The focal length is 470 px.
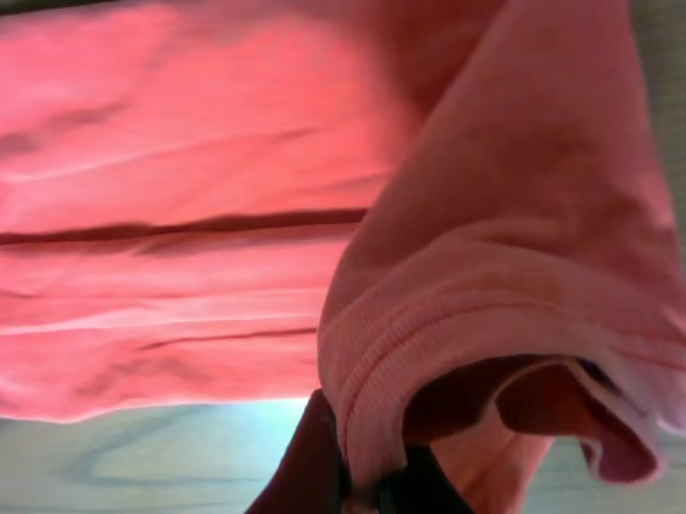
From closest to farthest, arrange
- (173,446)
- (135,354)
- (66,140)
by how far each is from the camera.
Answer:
(66,140) < (135,354) < (173,446)

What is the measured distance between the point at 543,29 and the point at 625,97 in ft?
0.101

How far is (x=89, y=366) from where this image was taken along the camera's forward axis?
21.0 cm

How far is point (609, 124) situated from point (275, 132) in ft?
0.340

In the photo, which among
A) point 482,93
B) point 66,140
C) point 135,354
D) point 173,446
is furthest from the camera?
point 173,446

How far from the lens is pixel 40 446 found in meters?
0.251

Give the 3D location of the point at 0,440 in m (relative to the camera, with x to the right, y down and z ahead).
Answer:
(-0.181, 0.098, 0.250)

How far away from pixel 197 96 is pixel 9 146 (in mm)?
70

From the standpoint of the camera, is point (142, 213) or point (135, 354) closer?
point (142, 213)

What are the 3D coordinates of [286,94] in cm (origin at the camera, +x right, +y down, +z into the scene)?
(-1.8, -5.3, 15.1)

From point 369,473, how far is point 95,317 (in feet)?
0.540

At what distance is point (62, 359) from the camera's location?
0.208 metres

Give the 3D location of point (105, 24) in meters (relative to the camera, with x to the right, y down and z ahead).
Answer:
(-0.075, -0.073, 0.147)

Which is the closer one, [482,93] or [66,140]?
[482,93]

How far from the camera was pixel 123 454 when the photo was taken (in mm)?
251

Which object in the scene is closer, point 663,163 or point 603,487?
point 663,163

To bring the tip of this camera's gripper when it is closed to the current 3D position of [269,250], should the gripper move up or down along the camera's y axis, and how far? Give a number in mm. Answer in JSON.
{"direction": "up", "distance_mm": 37}

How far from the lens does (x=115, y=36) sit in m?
0.147

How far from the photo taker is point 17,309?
0.641 ft

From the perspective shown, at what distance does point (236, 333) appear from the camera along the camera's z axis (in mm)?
201

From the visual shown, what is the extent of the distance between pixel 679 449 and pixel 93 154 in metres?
0.303

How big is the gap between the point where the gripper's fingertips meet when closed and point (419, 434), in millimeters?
13

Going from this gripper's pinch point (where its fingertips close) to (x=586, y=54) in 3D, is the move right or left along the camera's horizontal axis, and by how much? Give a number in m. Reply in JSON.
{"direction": "right", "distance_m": 0.067}

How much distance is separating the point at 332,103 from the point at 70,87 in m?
0.086

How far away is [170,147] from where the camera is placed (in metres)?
0.163

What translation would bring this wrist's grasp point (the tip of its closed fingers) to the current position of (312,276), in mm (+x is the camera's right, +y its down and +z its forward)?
(-15, -27, 86)

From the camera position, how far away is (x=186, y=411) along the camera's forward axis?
23.5 cm
